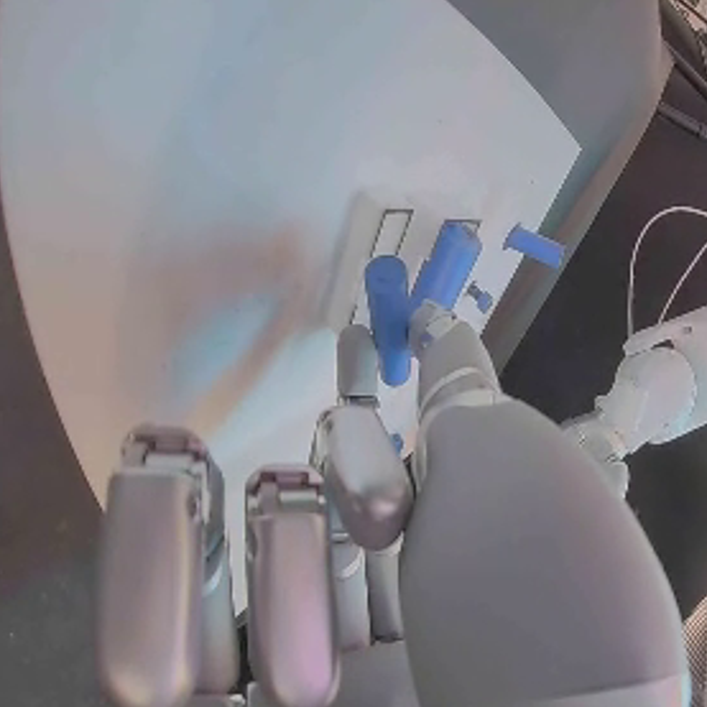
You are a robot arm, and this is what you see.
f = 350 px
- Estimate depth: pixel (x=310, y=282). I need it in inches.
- The depth is 5.5 in.
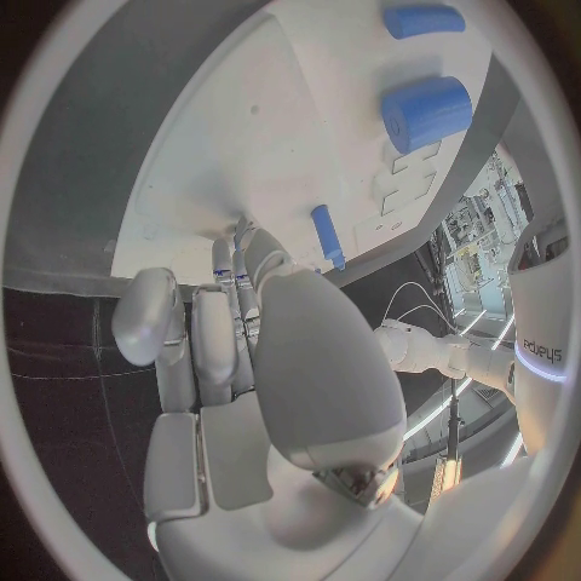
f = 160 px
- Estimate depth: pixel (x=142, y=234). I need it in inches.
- The depth is 4.4 in.
